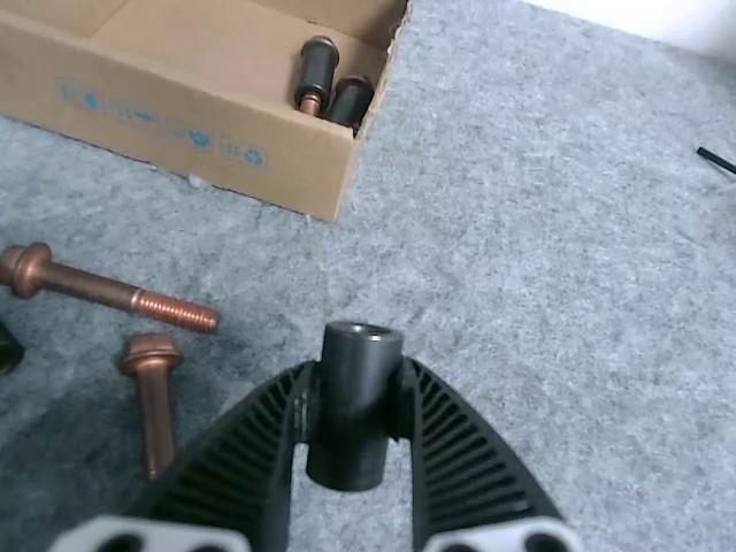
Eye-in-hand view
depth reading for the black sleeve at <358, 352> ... 11.8cm.
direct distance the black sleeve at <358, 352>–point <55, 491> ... 10.7cm.
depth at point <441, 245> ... 24.0cm.
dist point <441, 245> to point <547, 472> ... 10.5cm.
